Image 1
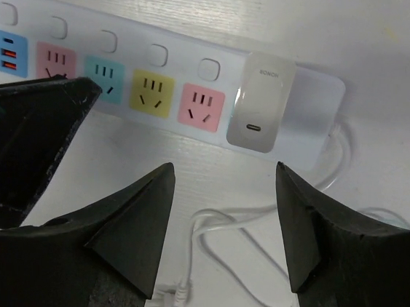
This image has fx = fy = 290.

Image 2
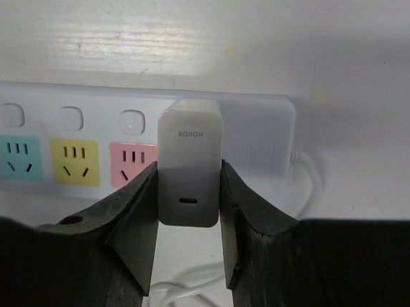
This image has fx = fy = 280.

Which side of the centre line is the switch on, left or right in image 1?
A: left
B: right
B
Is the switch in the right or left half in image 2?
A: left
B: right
A
